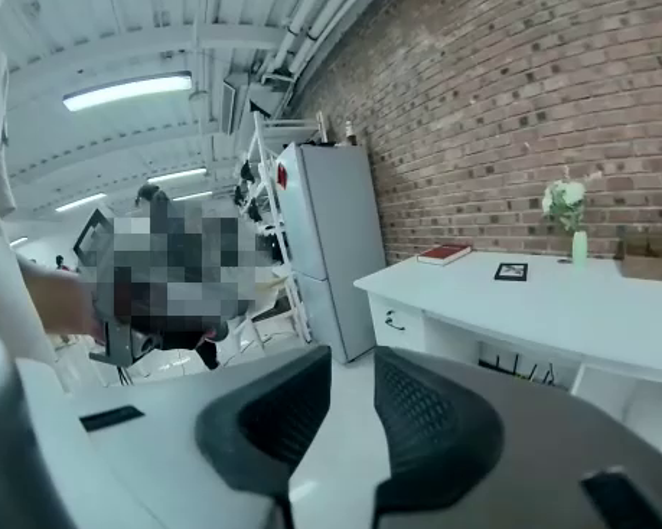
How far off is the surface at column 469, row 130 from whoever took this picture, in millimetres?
It's roughly 808 mm from the lens.

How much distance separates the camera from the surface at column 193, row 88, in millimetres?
The surface at column 193, row 88 sits about 1594 mm away.

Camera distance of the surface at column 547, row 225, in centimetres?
Estimated at 65 cm.

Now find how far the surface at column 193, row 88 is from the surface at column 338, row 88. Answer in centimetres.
About 145 cm, straight-line.

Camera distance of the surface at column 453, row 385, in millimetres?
Close to 66 mm.

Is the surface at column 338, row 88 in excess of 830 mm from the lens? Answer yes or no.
Yes.

